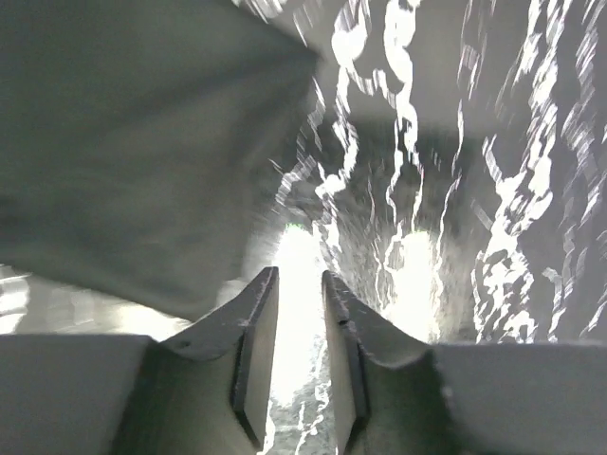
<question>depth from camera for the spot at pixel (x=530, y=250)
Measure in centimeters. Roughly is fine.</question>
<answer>About 34 cm from the camera.</answer>
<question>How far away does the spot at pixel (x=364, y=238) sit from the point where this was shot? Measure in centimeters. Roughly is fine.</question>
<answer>Close to 30 cm.</answer>
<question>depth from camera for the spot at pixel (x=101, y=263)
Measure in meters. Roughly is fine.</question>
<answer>Depth: 0.25 m.</answer>
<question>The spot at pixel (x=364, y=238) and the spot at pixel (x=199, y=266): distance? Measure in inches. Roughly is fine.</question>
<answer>I'd say 5 in.</answer>
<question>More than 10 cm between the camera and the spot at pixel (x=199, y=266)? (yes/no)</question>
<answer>Yes</answer>
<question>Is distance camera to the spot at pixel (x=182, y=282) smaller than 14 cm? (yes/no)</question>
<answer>No</answer>
